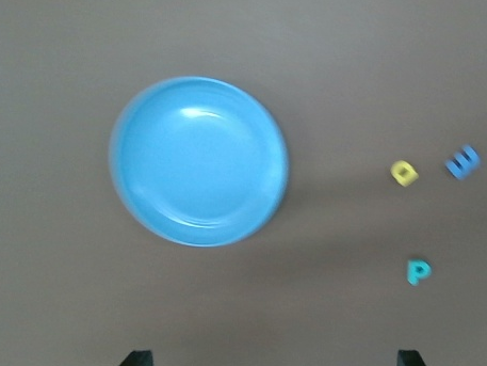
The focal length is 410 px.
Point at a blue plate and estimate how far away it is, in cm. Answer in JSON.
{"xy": [198, 155], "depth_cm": 49.3}
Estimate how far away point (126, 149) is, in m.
0.476
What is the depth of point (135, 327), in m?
0.550
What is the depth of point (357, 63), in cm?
47.9
